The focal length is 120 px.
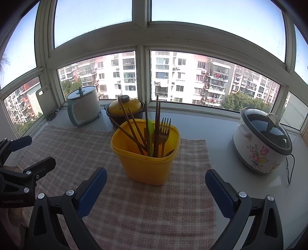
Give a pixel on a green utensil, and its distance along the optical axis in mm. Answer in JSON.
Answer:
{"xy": [150, 132], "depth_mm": 282}

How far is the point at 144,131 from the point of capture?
0.315m

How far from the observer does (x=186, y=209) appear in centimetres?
25.0

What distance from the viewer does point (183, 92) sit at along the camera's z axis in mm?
585

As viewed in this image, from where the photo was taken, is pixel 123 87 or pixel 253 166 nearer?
pixel 253 166

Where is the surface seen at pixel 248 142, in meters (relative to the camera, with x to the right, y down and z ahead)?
(0.303, 0.026, 0.295)

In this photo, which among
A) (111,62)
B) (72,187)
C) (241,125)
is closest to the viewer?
(72,187)

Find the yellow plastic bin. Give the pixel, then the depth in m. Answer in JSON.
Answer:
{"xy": [146, 163], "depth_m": 0.220}

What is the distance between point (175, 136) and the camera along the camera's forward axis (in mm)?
272

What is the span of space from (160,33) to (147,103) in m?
0.366

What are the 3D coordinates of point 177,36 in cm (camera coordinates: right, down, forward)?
(9.2, -39.2, 35.3)

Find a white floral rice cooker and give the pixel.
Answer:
[262, 142]

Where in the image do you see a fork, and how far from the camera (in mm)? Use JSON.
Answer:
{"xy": [165, 131], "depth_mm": 281}

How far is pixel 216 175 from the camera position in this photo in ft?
0.286

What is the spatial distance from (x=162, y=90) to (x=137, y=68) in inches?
6.99

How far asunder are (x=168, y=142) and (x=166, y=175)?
0.083 metres

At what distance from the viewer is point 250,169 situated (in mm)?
316

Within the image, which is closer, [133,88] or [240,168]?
[240,168]

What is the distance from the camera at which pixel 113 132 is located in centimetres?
47.4

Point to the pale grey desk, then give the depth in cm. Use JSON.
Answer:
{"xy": [221, 134], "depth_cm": 46.6}

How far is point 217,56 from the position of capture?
1.312 feet

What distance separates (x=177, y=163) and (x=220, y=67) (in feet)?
1.638
